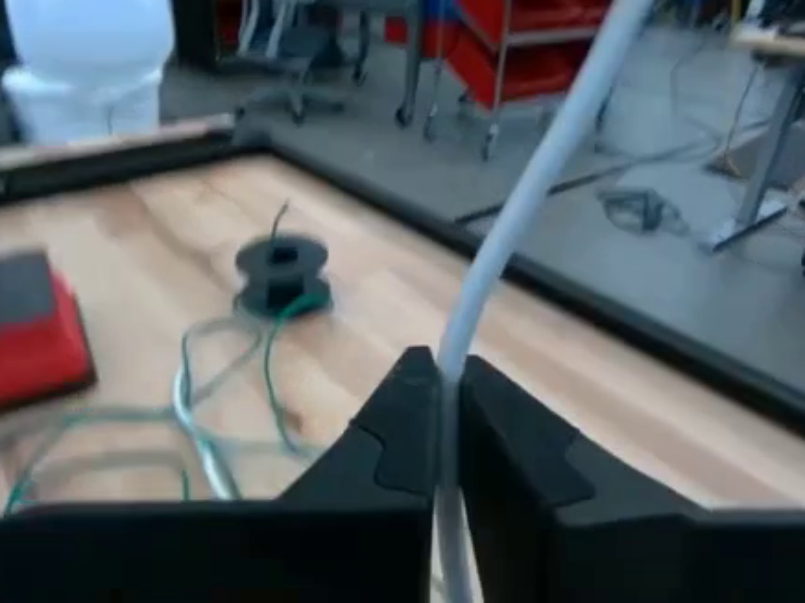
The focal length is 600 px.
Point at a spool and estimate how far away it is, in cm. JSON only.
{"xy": [283, 260], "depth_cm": 44.7}
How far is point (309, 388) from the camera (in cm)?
36.6
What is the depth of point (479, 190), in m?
2.710
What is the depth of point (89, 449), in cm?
31.6
